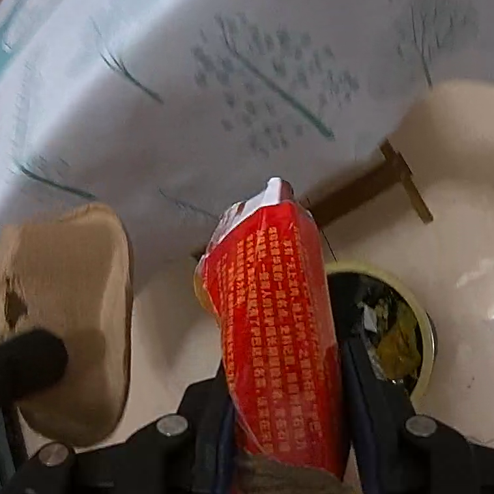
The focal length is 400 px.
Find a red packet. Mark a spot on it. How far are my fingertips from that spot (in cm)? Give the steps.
Where the fingertips would meet: pixel (298, 354), depth ≈ 12.9 cm
Red packet: pixel (276, 317), depth ≈ 10.5 cm
Forward = object depth − fingertip depth = 10.5 − 12.9 = -2.4 cm
Right of the fingertips ≈ -0.6 cm
Down from the fingertips ≈ -1.7 cm
Distance = √(forward² + right² + down²) = √((-2.4)² + (-0.6)² + (-1.7)²) = 3.0 cm
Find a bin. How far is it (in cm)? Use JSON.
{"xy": [392, 317], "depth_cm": 61.2}
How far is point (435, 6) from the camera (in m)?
0.21
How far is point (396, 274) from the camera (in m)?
0.75
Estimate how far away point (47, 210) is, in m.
0.23
